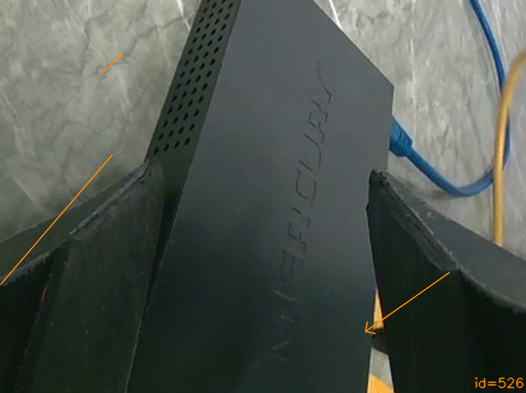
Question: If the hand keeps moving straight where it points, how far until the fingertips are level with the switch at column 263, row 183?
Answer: about 13 millimetres

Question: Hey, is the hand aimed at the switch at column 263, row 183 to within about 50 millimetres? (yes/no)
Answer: yes

